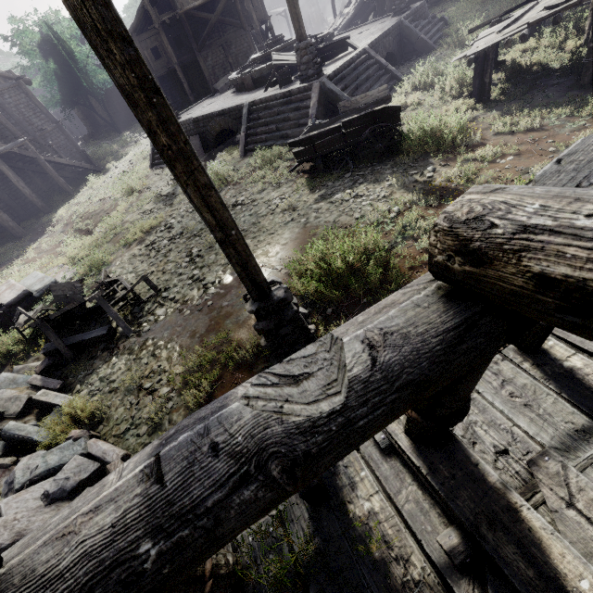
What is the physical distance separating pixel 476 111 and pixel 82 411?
11.7 meters

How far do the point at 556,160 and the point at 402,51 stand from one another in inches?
746

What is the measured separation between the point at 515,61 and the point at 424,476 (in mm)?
12616

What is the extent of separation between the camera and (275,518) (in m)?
2.92

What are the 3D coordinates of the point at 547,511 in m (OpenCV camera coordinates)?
(2.00, 1.72, 2.37)

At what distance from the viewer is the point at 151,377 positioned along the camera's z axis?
5391mm

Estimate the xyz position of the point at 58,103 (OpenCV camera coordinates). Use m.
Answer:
(-23.76, -19.31, 29.64)

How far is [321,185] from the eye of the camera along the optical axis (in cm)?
841

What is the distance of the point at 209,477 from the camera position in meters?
1.09

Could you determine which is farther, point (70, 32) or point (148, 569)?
point (70, 32)

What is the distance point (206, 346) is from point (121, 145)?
28531 millimetres

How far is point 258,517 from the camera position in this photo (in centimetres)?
118

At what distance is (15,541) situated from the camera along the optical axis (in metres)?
3.27

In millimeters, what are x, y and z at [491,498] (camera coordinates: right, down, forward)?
(1601, 1662, 2434)

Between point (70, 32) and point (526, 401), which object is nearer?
point (526, 401)

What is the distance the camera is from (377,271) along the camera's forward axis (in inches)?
190

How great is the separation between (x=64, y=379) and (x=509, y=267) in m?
7.90

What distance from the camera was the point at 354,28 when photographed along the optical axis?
18531 millimetres

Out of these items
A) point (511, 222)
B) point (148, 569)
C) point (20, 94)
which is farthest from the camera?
point (20, 94)

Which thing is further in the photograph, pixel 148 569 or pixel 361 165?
pixel 361 165

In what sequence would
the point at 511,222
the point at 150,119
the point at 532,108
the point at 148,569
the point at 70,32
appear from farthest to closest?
1. the point at 70,32
2. the point at 532,108
3. the point at 150,119
4. the point at 148,569
5. the point at 511,222

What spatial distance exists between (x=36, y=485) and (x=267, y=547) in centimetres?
349

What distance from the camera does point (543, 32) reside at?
1008cm
